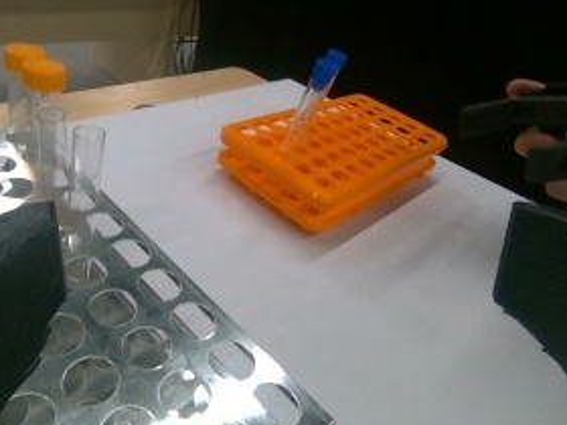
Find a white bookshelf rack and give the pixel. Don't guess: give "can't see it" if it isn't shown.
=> can't see it
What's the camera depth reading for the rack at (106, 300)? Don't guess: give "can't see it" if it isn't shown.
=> 0.173 meters.
